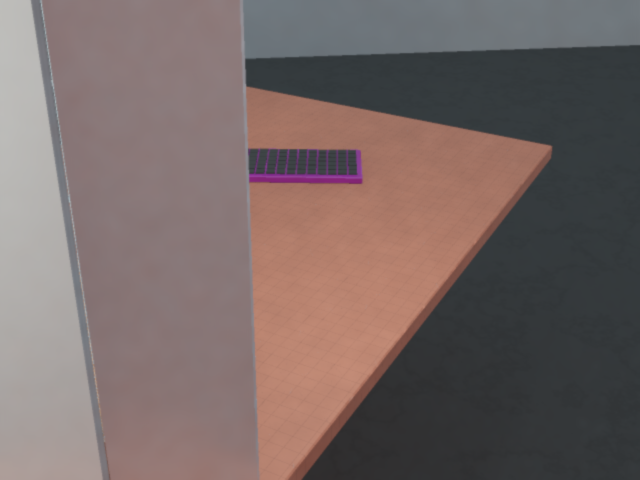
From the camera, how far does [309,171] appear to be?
1.64 meters

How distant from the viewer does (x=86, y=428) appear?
34.27 inches

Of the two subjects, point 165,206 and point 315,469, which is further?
point 315,469

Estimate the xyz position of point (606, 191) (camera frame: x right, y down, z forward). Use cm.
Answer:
(100.2, -17.0, 310.1)

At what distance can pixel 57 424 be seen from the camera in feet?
2.87

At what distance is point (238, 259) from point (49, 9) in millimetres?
276

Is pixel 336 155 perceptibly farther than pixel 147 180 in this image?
Yes

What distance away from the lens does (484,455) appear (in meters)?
1.94

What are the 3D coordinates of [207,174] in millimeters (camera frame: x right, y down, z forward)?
(-98, -57, 776)

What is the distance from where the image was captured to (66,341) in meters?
0.82

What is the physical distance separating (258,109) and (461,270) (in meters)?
0.74

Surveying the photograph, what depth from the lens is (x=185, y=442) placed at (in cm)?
91.2

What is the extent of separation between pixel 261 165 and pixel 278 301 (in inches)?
17.43

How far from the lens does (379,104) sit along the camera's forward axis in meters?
3.84

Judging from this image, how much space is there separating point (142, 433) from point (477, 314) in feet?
5.40

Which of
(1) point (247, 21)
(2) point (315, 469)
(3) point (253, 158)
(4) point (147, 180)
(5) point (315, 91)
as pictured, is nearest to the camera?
(4) point (147, 180)

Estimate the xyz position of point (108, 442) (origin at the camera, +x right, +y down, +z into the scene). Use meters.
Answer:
(-0.212, 0.203, 0.888)

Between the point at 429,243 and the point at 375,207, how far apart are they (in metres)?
0.15

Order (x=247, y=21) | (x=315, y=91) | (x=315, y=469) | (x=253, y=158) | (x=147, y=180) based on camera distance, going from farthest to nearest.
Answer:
(x=247, y=21)
(x=315, y=91)
(x=315, y=469)
(x=253, y=158)
(x=147, y=180)

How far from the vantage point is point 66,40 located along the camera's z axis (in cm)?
69.2

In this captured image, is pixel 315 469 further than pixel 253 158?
Yes

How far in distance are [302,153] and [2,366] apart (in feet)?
3.10

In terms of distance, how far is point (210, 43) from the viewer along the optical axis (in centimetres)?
72.1
